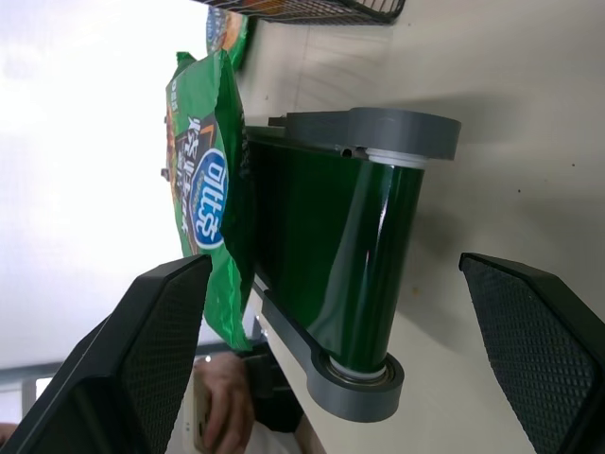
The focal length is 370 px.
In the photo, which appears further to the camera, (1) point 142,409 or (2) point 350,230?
(2) point 350,230

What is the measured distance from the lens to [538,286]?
0.073 metres

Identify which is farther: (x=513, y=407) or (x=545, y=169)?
(x=545, y=169)

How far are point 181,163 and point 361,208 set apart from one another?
14.0 centimetres

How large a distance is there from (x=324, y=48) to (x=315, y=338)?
237mm

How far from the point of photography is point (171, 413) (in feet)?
0.240

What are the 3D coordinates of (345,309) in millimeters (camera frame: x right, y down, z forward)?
(16, 29, 137)

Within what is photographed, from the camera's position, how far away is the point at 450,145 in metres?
0.117

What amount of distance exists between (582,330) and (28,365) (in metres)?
1.112

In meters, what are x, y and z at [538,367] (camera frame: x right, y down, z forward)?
(0.045, 0.026, 0.070)

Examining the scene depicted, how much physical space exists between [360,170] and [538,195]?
68 mm

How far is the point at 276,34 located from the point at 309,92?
0.124 meters

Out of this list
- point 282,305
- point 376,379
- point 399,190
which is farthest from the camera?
point 282,305

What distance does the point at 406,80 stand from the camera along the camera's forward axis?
208 millimetres

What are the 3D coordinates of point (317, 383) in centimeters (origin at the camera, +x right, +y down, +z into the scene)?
(0.5, 5.9, 14.2)

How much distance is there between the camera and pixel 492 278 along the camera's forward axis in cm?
8.6

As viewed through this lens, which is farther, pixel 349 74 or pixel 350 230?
pixel 349 74

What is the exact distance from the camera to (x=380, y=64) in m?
0.229

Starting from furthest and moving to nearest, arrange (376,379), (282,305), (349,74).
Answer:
(349,74)
(282,305)
(376,379)

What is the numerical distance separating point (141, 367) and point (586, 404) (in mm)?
74

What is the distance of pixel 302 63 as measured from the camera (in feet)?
1.093

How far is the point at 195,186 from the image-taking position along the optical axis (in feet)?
0.637

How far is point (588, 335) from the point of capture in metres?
0.061
